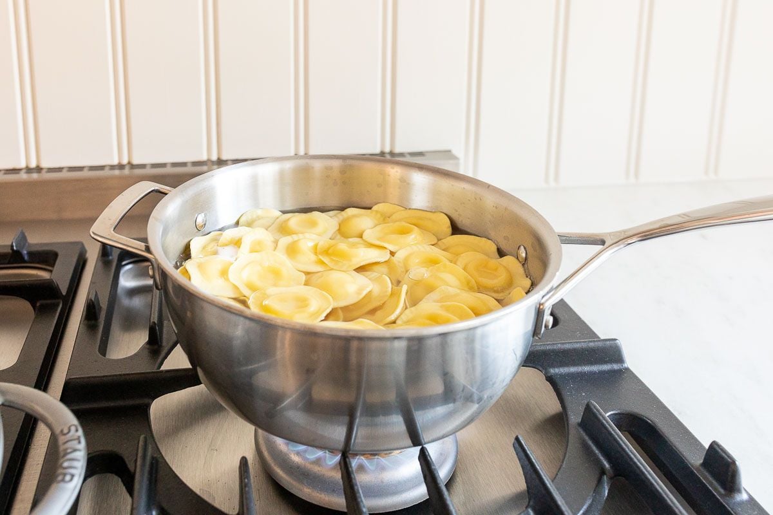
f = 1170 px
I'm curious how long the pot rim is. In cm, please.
25.0
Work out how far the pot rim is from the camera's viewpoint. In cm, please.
66.6
